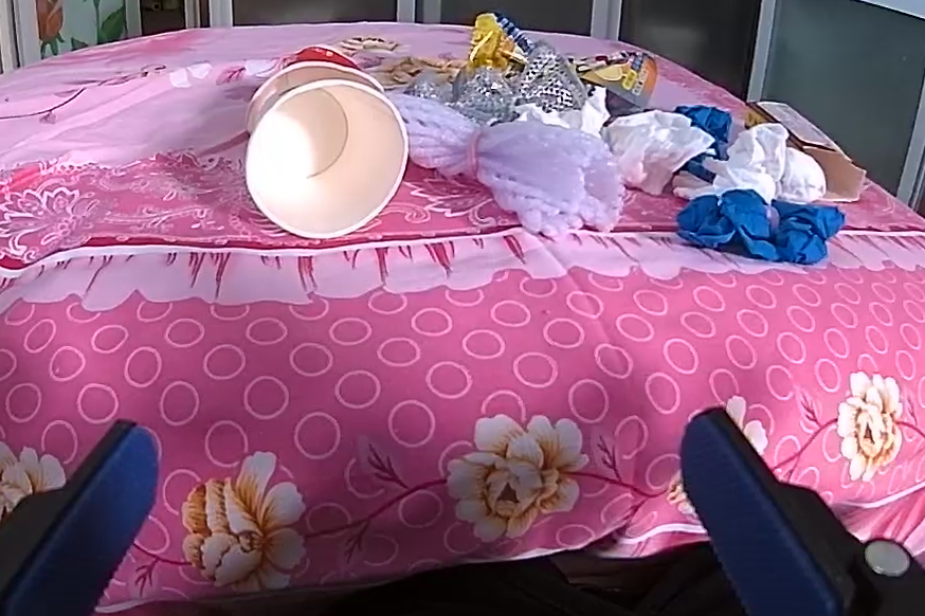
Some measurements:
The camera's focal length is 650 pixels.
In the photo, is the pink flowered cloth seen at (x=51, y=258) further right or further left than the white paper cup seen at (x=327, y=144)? left
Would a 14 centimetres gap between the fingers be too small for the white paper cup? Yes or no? No.
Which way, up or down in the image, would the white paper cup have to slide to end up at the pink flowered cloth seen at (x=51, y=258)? down
